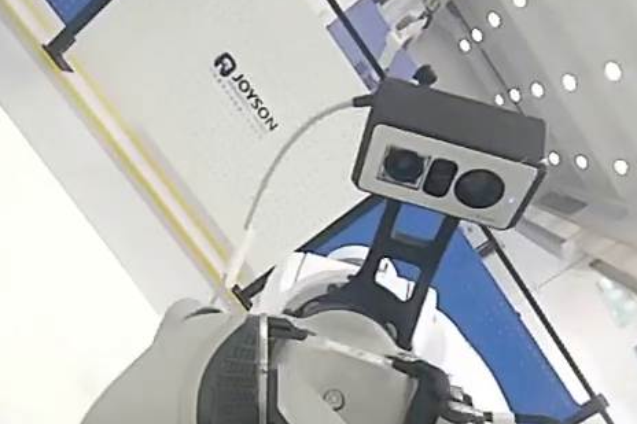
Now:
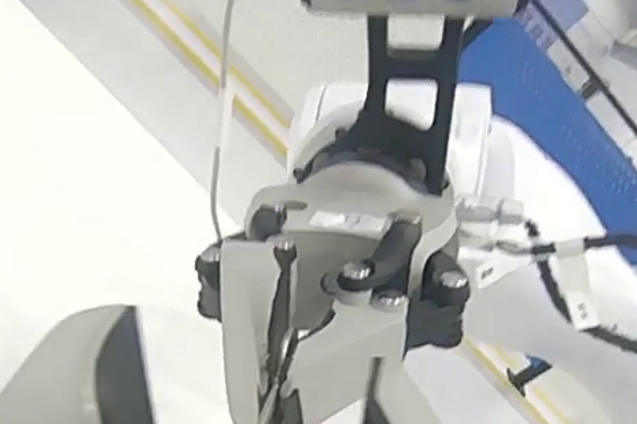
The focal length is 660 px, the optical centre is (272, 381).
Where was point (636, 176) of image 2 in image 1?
[525, 333]
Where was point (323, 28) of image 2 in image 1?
[257, 162]
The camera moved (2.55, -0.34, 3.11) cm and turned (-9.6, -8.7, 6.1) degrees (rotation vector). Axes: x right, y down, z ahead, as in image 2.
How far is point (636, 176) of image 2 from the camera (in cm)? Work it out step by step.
In image 1: (525, 333)
Lens distortion: too large to triangulate
Depth ≈ 307.4 cm
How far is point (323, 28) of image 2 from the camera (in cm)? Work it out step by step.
In image 1: (257, 162)
Lens distortion: small
Without the rotation = (257, 162) rotated by (9.6, 8.7, -6.1) degrees = (329, 27)
Shift in x = 329 - 323 = 6 px, too small to triangulate
Depth ≈ 296.1 cm
